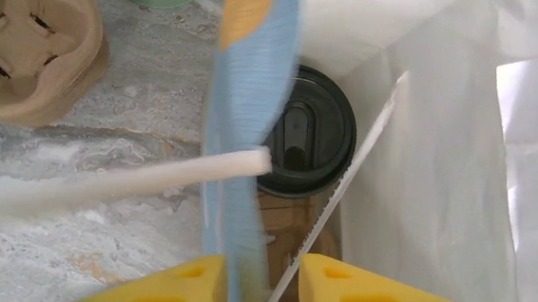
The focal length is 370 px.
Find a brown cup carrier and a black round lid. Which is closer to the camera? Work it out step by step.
Brown cup carrier: at (29, 48), depth ≈ 27.3 cm
Black round lid: at (311, 142), depth ≈ 23.7 cm
Depths: 23.7 < 27.3
Answer: black round lid
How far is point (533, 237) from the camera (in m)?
0.14
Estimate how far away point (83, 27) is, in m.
0.26
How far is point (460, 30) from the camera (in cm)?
17.7
